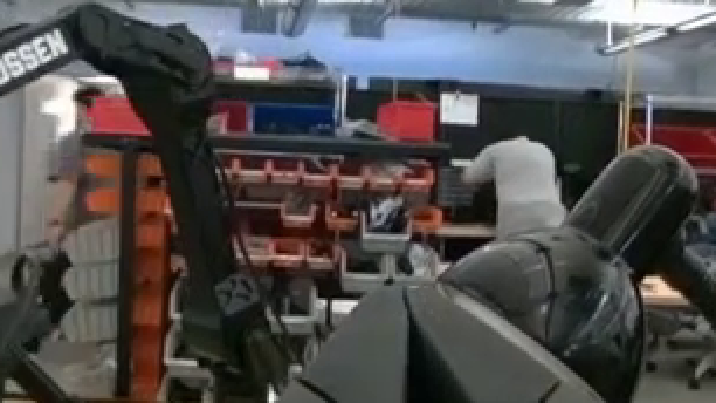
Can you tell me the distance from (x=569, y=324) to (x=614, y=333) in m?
0.026

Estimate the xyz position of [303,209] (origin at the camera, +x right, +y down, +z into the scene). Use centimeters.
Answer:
(-16.7, 2.3, 224.5)

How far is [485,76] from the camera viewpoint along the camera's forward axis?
4.997m

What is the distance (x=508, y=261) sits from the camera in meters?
0.431

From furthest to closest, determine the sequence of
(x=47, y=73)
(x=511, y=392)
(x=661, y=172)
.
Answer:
(x=47, y=73) > (x=661, y=172) > (x=511, y=392)

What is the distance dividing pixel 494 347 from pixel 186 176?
0.608 metres

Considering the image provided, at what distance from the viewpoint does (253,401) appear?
716mm

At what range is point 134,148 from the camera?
8.217ft

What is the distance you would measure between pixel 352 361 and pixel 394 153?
2184 mm

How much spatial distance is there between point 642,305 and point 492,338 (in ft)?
1.275

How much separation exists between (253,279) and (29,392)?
0.780ft

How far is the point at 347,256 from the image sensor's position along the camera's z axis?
7.282 feet

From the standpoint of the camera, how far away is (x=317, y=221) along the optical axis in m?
2.241

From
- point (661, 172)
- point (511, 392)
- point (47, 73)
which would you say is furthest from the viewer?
point (47, 73)

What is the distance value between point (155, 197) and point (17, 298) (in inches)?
81.63

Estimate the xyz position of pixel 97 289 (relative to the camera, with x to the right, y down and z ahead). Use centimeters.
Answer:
(-92.8, 31.0, 264.5)

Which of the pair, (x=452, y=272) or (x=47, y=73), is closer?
(x=452, y=272)

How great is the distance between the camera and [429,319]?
90 millimetres

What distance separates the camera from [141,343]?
8.248 feet

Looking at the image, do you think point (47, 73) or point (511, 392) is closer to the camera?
point (511, 392)

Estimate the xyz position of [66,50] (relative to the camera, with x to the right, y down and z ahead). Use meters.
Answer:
(-0.225, -0.117, 0.570)

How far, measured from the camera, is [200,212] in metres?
0.673
